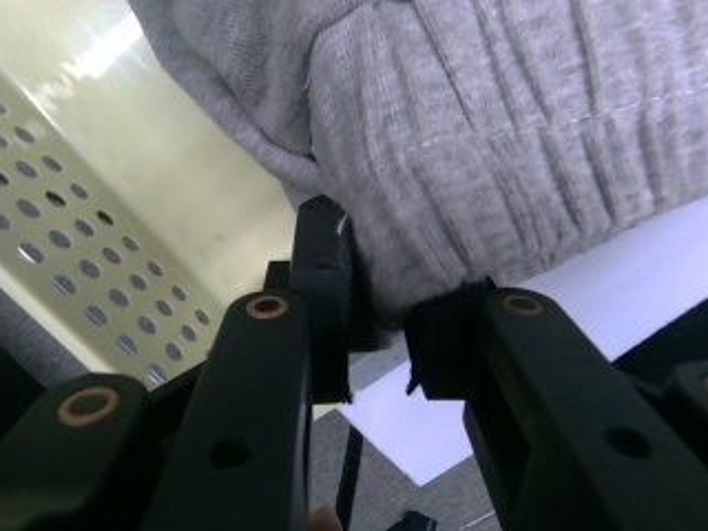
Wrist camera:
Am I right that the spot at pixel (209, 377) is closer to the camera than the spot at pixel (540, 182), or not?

yep

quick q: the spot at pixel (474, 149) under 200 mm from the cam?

yep

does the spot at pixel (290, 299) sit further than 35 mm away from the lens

yep

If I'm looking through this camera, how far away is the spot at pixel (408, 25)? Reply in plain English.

Depth: 80 mm.

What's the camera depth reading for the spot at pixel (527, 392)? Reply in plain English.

Around 62 mm.

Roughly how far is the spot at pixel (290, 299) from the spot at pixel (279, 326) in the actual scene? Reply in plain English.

They're about 7 mm apart.

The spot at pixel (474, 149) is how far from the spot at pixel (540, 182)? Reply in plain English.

My estimate is 13 mm.

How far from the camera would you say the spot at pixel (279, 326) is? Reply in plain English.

I'd say 73 mm.

